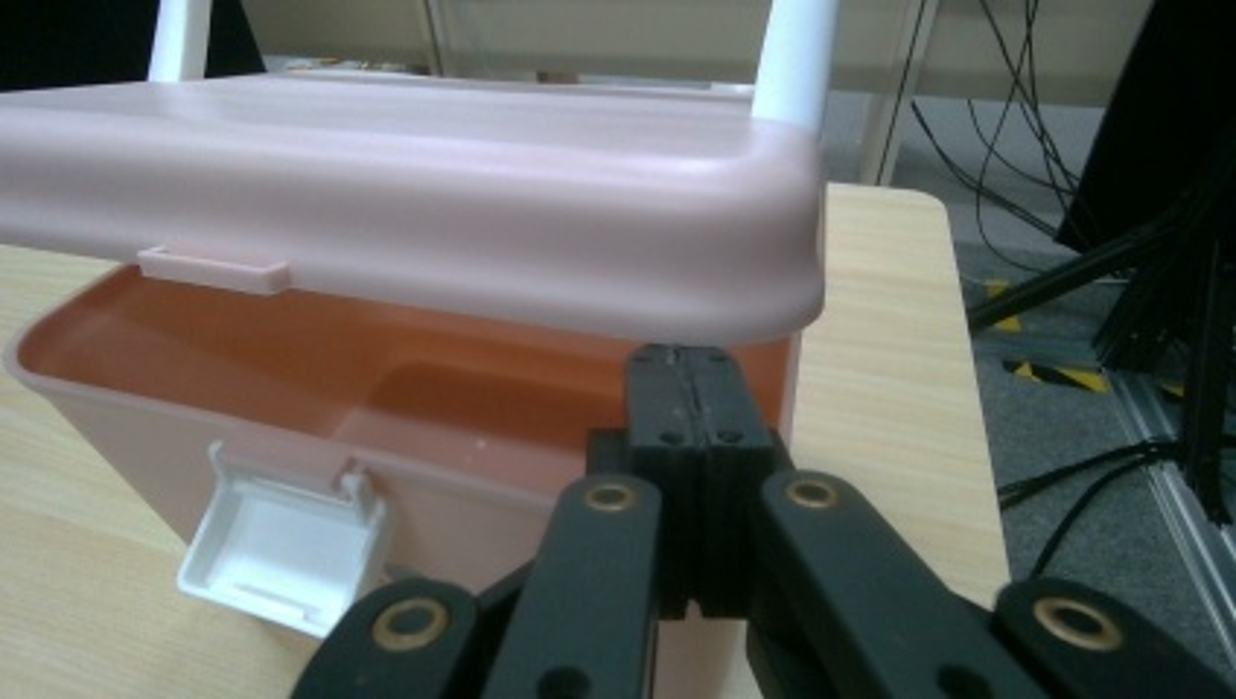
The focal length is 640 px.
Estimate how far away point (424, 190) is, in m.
0.091
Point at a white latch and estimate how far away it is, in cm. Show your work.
Position in the image: (284, 557)
Opposite edges: (269, 617), (309, 456)
Size in pixels = √((309 − 269)² + (617 − 456)²) = 166 px
Actual size ≈ 4.0 cm
Distance from the camera = focal length × actual size / size in pixels = 640 × 4.0 / 166 = 15.4 cm
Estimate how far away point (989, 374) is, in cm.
115.5
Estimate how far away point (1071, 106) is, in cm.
126.9
